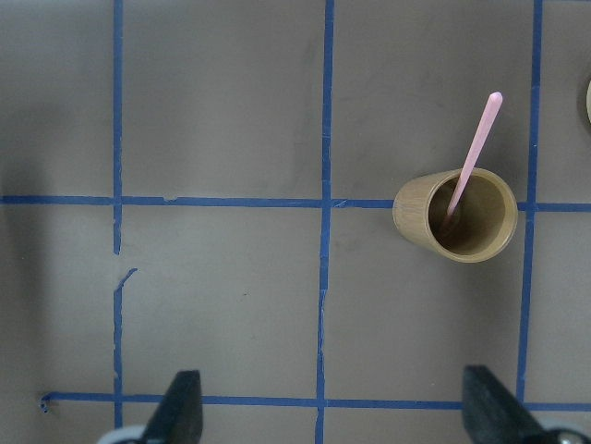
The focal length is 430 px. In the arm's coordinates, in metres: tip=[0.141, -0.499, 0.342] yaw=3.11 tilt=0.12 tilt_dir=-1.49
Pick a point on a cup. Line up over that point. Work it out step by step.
Cup: at (481, 228)
Where the gripper would land: (313, 272)
Gap right in the image ≈ 0.166 m
Gap up in the image ≈ 0.048 m
Image right, in the arm's axes = (cos(yaw), sin(yaw)) = (cos(3.11), sin(3.11)) = (-1.000, 0.032)
Image up, in the arm's axes = (-sin(yaw), cos(yaw)) = (-0.032, -1.000)
Move = gap right × image right + gap up × image up = 0.166 × (-1.000, 0.032) + 0.048 × (-0.032, -1.000) = (-0.168, -0.043) m
Target = tip + move = (0.141, -0.499) + (-0.168, -0.043) = (-0.027, -0.542) m
Distance to move = √((-0.168)² + (-0.043)²) = 0.173 m
Lined up before the move (within 0.02 m)? 0.173 ≥ 0.02, so no
